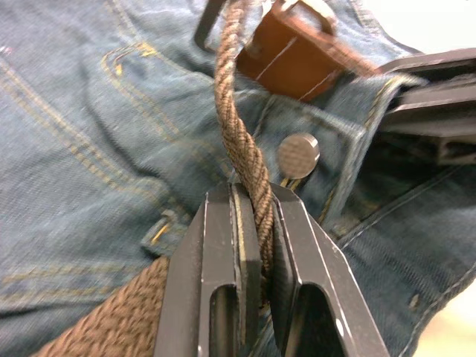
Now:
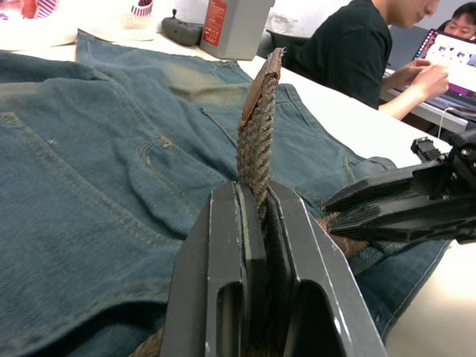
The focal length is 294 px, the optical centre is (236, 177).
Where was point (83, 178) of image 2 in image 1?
[38, 95]
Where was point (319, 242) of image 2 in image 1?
on the gripper
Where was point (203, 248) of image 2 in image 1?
on the gripper
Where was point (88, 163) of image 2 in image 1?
[47, 75]
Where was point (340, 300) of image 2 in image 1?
on the gripper
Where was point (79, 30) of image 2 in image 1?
out of view
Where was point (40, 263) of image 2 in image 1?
out of view
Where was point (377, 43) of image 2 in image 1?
out of view
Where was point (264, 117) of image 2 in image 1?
moved
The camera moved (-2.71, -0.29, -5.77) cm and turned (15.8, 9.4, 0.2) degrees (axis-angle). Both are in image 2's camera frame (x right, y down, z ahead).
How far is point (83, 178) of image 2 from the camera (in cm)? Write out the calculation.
Same point in image 1: (38, 95)
Lens distortion: small
With the camera's turn undone = (38, 95) rotated by (-15.8, -9.4, -0.2) degrees = (-31, 174)
Shift in x = -31 - 83 = -114 px
Pixels from centre = -31 - 236 = -267 px
Depth = (focal length × move right - pixels from centre × move ahead) / shift = (294 × (-2.71) - (-267) × (-5.77)) / (-114) = (-796.74 - 1540.59) / (-114) = -2337.33 / (-114) = 20.5 cm
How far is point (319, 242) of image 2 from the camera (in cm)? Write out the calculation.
Same point in image 1: it moves with the camera, so can't triangulate
Depth by eye ≈ 6.4 cm
